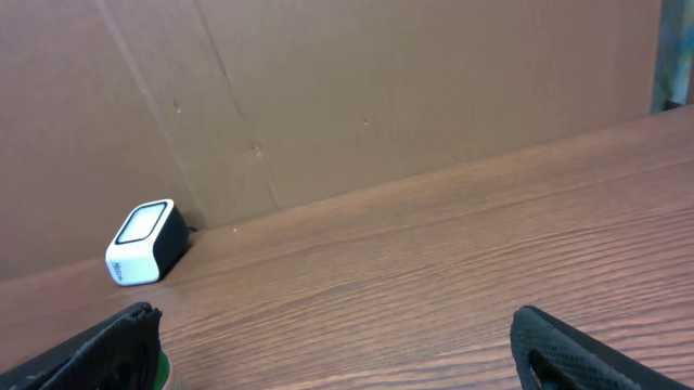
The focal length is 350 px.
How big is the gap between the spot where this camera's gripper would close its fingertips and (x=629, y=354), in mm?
265

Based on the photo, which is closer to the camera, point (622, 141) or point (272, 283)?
point (272, 283)

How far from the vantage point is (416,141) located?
0.601 m

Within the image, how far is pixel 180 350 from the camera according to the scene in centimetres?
38.4

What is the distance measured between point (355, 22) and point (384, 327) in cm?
43.1

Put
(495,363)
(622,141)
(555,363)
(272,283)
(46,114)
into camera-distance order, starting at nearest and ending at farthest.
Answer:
(555,363), (495,363), (272,283), (622,141), (46,114)

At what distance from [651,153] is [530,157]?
0.480 ft

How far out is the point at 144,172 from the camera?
62.9 cm

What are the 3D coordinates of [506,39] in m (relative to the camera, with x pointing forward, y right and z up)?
(0.533, 0.249, 0.235)

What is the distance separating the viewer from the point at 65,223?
2.216ft

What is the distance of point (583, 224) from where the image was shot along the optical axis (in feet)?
1.249

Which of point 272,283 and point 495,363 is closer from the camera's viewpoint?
point 495,363

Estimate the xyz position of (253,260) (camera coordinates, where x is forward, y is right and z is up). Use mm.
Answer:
(515, -133, -98)

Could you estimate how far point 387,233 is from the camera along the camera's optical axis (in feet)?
1.572

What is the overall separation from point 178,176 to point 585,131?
0.708 meters

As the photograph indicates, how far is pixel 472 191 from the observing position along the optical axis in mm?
514

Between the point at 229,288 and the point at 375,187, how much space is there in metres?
0.293

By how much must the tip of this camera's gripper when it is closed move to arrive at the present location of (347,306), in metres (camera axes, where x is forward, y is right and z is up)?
(0.279, 0.004, -0.085)

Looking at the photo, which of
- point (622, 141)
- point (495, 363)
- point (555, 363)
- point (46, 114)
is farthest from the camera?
point (46, 114)

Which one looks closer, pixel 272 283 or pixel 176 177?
pixel 272 283

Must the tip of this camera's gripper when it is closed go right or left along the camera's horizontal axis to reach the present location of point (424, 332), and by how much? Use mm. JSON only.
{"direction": "right", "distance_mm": 73}

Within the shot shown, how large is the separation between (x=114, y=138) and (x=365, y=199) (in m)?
0.446

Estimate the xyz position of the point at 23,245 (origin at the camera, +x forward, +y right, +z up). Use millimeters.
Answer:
(696, -641, -104)

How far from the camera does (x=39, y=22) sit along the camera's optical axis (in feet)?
1.731

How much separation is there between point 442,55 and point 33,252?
0.865 meters

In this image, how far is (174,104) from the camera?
1.895ft

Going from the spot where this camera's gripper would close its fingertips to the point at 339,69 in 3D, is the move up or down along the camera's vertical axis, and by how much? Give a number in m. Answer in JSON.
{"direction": "up", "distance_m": 0.230}
